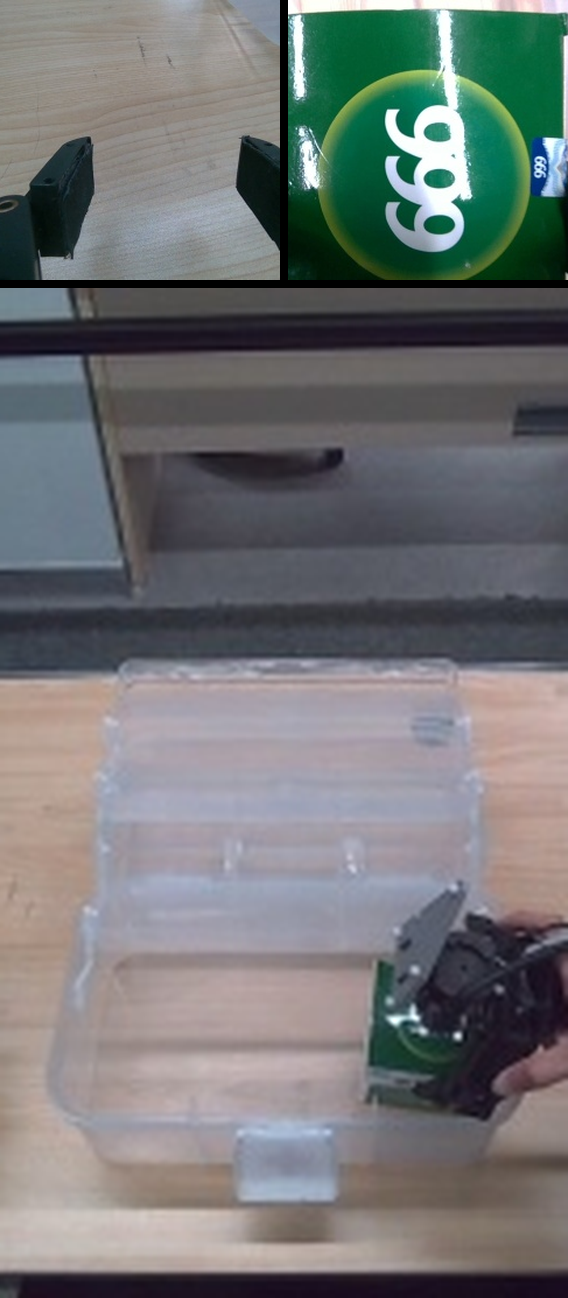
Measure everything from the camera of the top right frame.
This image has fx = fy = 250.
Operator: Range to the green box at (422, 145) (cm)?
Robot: ~6.5 centimetres
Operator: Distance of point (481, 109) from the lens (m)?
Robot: ~0.068 metres
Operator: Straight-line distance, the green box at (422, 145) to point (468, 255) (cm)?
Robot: ~3.2 centimetres
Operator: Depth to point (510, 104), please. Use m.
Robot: ~0.070 metres
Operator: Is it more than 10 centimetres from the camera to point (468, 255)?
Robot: no
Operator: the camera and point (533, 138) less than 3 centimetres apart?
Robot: no
